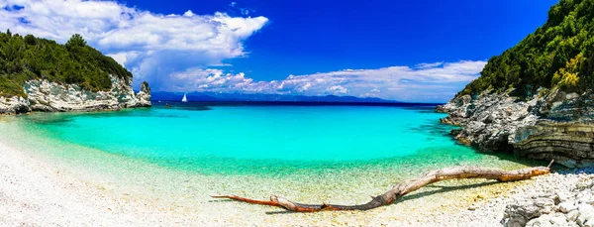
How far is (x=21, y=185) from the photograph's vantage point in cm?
1184

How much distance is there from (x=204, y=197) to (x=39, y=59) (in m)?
69.3

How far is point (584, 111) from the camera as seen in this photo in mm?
14508

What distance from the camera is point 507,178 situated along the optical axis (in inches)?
534

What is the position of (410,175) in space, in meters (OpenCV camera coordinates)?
(5.91, 3.25, 15.93)

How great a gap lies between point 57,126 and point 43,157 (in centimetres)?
2026

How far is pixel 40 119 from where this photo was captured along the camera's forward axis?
136 feet

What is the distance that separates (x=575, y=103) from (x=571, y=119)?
0.80 meters

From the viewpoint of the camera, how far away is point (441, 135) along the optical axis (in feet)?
109

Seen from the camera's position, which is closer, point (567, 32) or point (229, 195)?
point (229, 195)

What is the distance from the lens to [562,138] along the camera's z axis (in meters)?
15.8

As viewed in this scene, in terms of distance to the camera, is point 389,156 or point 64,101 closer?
point 389,156

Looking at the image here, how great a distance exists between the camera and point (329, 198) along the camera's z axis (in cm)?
1255

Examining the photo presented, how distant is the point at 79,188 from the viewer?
1288 centimetres

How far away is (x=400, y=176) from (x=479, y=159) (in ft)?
25.5

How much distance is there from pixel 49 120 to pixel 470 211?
49.7 m

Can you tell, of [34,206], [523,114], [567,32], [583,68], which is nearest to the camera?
[34,206]

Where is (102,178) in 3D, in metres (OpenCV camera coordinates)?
(-9.36, 3.14, 14.70)

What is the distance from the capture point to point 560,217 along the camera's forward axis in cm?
708

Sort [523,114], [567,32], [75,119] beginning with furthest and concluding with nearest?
[75,119] > [567,32] > [523,114]

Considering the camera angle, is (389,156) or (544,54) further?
(544,54)

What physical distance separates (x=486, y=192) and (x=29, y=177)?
19317 millimetres

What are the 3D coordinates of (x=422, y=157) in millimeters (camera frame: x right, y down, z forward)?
(8645, 3007, 21094)
